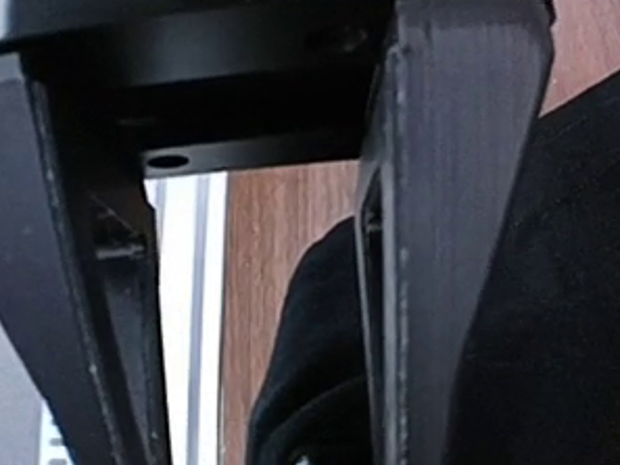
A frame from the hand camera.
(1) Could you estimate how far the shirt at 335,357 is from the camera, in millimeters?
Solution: The shirt at 335,357 sits about 226 millimeters away.
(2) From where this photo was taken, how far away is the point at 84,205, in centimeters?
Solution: That's 8.9 centimeters.
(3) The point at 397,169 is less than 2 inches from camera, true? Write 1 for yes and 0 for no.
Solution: 0
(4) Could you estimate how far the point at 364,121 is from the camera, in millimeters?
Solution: Its depth is about 122 millimeters.
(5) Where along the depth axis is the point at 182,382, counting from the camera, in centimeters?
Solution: It's 30.3 centimeters away.
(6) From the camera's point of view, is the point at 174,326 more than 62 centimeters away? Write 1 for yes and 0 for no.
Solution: 0
